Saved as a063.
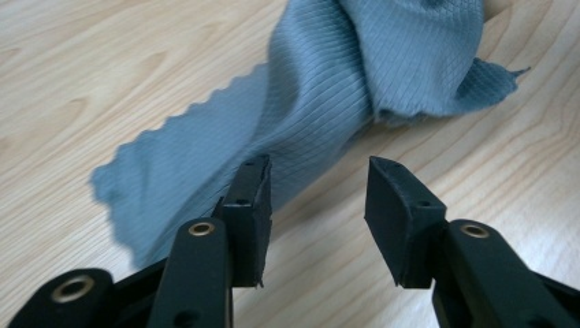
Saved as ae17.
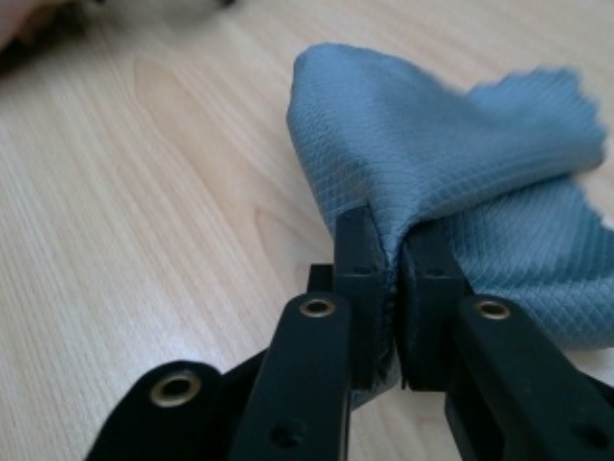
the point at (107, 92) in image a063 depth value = 16.3 cm
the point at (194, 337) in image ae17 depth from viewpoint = 14.8 cm
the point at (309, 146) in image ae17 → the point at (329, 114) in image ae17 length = 1.2 cm
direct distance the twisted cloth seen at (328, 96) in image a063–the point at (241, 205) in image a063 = 4.7 cm
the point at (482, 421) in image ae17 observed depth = 6.0 cm
